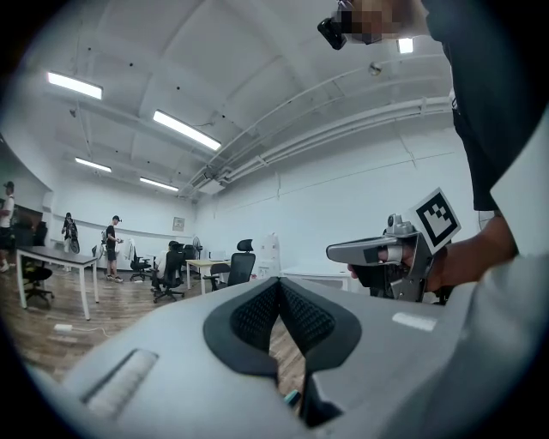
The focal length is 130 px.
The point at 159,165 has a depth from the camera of 2.96 m.
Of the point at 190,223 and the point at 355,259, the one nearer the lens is the point at 355,259.
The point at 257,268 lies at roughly 2.46 m from the camera.
